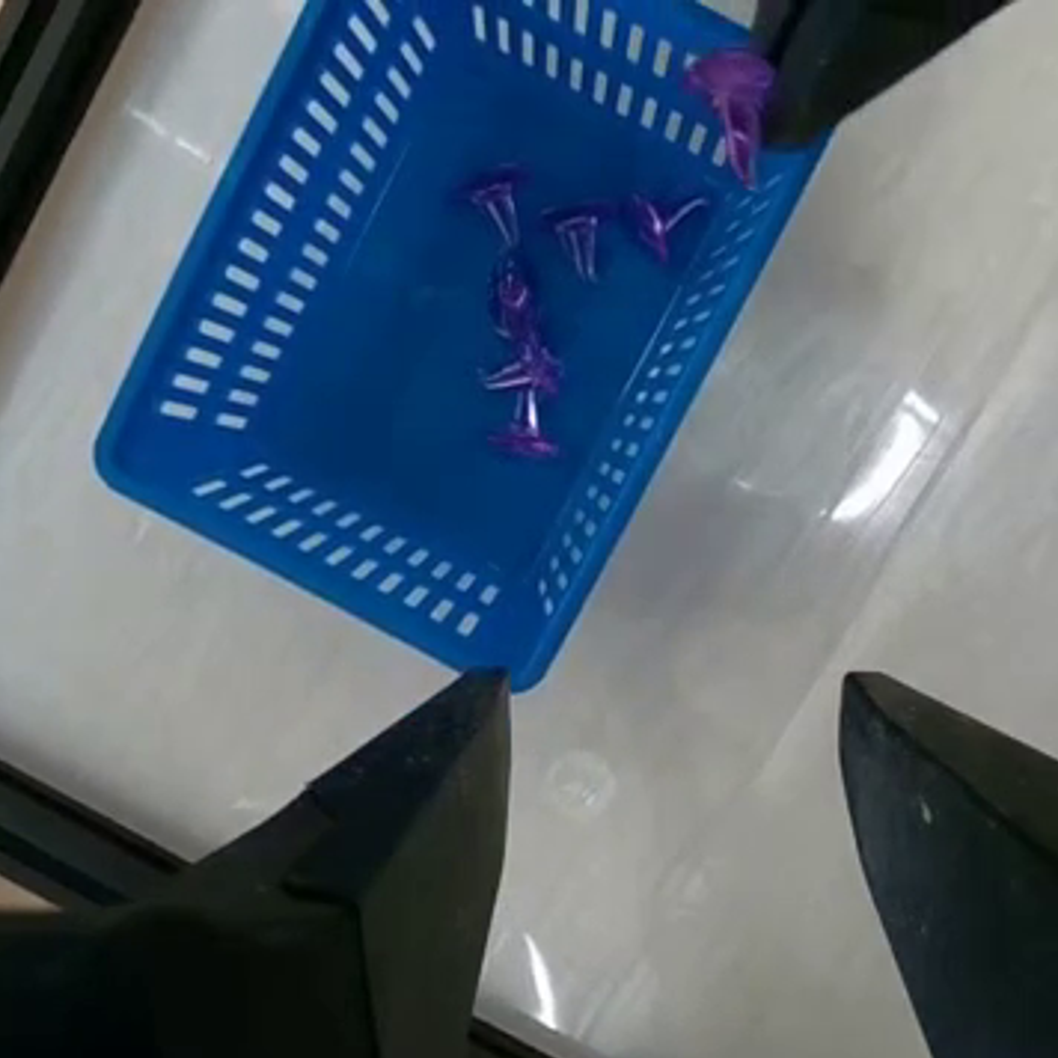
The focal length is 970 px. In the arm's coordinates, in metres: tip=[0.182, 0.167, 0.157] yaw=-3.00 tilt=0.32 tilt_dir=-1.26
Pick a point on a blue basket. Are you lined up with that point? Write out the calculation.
Blue basket: pixel (301, 420)
Spot straight below the gripper: (661, 591)
Error right in the picture ≈ -0.098 m
Error up in the picture ≈ 0.047 m
Picture right, in the arm's axes = (cos(yaw), sin(yaw)) = (cos(-3.00), sin(-3.00)) = (-0.990, -0.141)
Picture up, in the arm's axes = (-sin(yaw), cos(yaw)) = (0.141, -0.990)
Move = error right × picture right + error up × picture up = -0.098 × (-0.990, -0.141) + 0.047 × (0.141, -0.990) = (0.104, -0.033) m
Goal = tip + move = (0.182, 0.167) + (0.104, -0.033) = (0.286, 0.134) m
Distance to move = √(0.104² + (-0.033)²) = 0.109 m
Lined up (within 0.02 m)? 0.109 ≥ 0.02, so no
